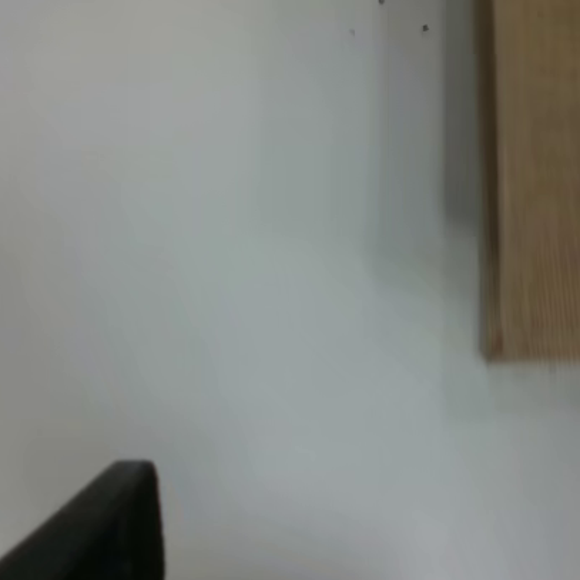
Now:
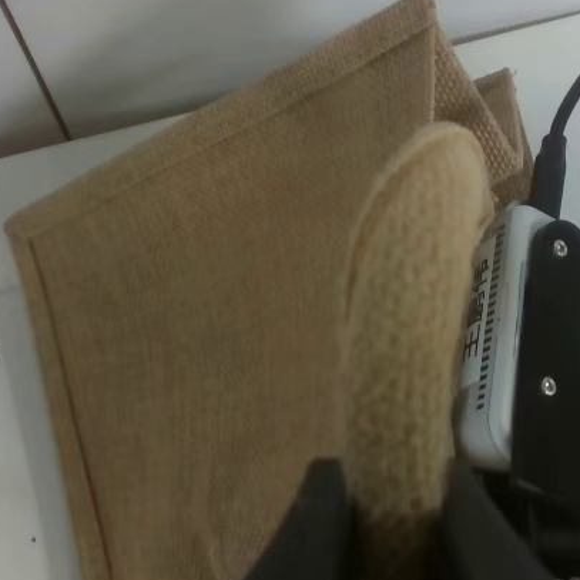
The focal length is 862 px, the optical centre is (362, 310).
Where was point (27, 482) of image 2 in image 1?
out of view
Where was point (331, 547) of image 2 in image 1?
on the gripper
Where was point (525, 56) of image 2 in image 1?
out of view
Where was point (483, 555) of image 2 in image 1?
on the gripper
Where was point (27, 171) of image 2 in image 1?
out of view
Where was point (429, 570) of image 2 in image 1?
on the gripper
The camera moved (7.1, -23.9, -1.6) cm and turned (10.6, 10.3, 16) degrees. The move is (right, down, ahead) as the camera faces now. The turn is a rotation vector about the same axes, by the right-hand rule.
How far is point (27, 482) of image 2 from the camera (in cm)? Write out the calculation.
In image 1: out of view, so can't triangulate
Estimated depth ≈ 41.6 cm
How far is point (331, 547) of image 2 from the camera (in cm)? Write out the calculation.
In image 1: it moves with the camera, so can't triangulate
Estimated depth ≈ 9.4 cm
